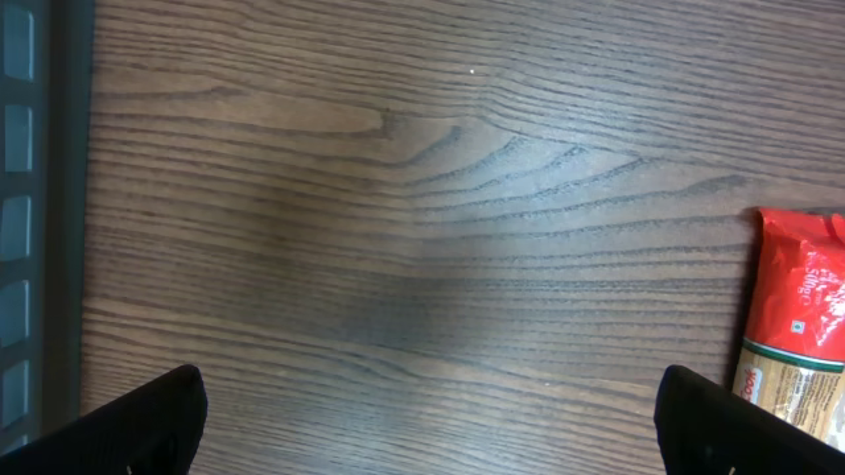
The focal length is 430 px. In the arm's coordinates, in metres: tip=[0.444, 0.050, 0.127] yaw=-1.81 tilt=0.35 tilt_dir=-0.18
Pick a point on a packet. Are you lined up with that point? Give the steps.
Packet: pixel (787, 380)
Spot straight below the gripper: (428, 275)
Offset right in the picture ≈ 0.172 m
Offset up in the picture ≈ -0.044 m
Picture right, in the arm's axes = (cos(yaw), sin(yaw)) = (cos(-1.81), sin(-1.81)) = (-0.237, -0.972)
Picture up, in the arm's axes = (-sin(yaw), cos(yaw)) = (0.972, -0.237)
Move = offset right · picture right + offset up · picture up = 0.172 · (-0.237, -0.972) + (-0.044) · (0.972, -0.237) = (-0.084, -0.157) m
Target = tip + move = (0.444, 0.050) + (-0.084, -0.157) = (0.360, -0.107) m
Distance to move = √((-0.084)² + (-0.157)²) = 0.178 m
Lined up (within 0.02 m)? 0.178 ≥ 0.02, so no
